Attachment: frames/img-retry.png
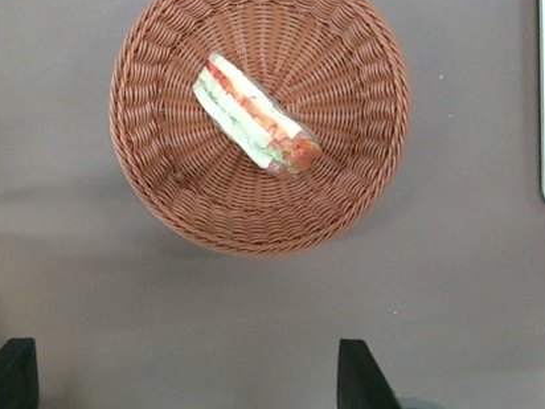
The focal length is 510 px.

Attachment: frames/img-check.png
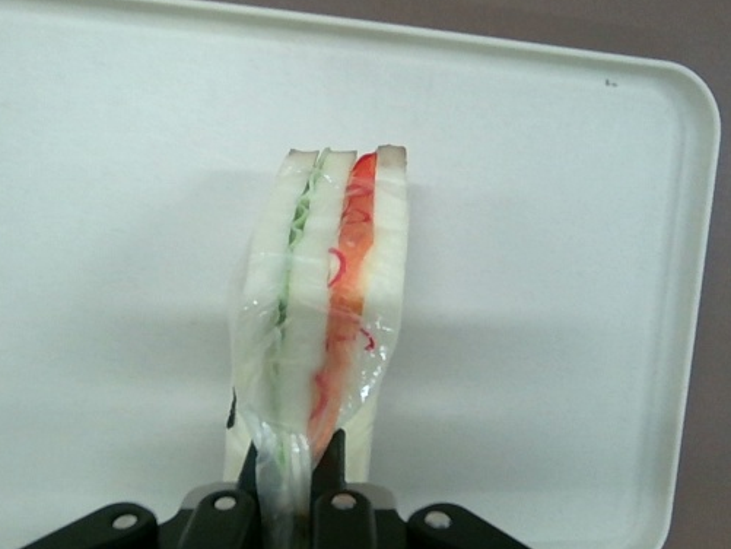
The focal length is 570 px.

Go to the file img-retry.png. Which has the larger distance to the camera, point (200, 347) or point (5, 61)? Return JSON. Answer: {"result": "point (200, 347)"}
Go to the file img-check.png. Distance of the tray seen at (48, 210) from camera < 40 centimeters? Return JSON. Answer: {"result": true}
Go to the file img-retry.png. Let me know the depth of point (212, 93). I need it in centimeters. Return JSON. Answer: {"result_cm": 49.6}
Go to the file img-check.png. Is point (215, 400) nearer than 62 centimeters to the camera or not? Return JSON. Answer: {"result": true}
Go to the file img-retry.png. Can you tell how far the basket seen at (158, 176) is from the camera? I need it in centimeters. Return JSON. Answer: {"result_cm": 53.4}
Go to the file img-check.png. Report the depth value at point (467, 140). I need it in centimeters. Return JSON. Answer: {"result_cm": 27.0}
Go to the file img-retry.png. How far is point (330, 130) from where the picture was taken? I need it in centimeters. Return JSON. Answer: {"result_cm": 54.9}
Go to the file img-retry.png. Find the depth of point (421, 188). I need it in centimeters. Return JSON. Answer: {"result_cm": 58.6}
